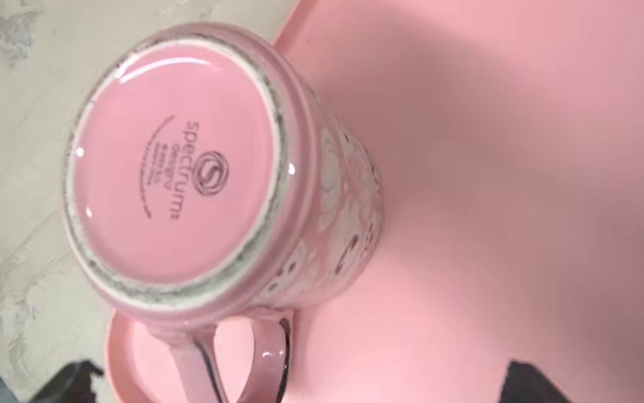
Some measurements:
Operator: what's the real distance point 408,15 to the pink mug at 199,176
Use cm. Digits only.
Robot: 15.5
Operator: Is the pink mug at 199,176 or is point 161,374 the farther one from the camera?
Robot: point 161,374
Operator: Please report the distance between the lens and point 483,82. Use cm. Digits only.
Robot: 24.5
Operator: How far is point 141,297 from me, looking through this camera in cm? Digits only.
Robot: 14.7
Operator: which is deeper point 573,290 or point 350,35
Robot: point 350,35
